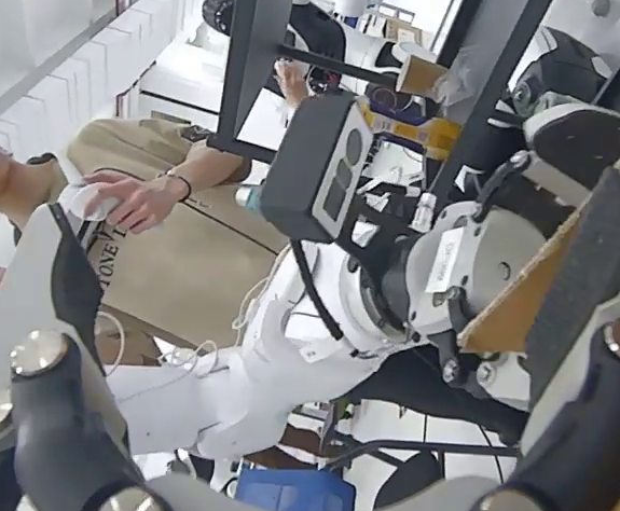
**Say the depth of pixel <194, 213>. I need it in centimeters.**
89.8

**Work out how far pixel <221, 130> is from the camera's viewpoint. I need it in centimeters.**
69.0

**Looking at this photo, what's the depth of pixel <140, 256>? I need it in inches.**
34.5

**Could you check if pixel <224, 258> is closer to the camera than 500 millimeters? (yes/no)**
No

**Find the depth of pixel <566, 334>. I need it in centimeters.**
8.4

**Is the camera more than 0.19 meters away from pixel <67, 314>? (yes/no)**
No

